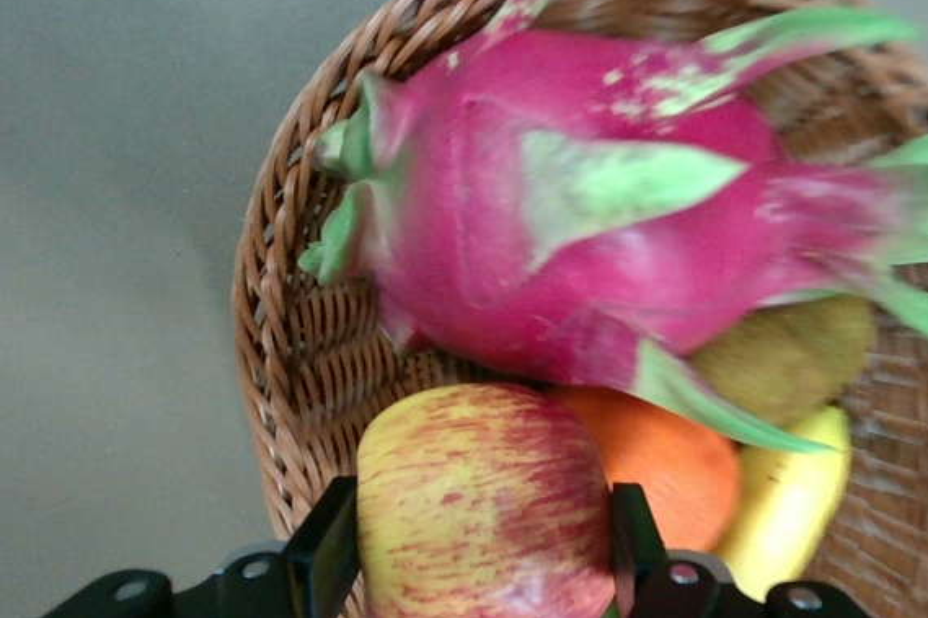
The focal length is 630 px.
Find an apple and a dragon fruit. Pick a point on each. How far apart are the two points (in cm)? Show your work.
Apple: pixel (483, 491), depth ≈ 13.3 cm
Dragon fruit: pixel (571, 206), depth ≈ 12.6 cm
Offset across the image ≈ 6.2 cm
Depth offset = 13.3 - 12.6 = 0.7 cm
Straight-line distance = √(offset across the image² + depth offset²) = √(6.2² + 0.7²) = 6.2 cm
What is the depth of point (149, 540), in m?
0.268
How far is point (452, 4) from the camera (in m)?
0.173
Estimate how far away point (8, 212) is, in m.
0.236
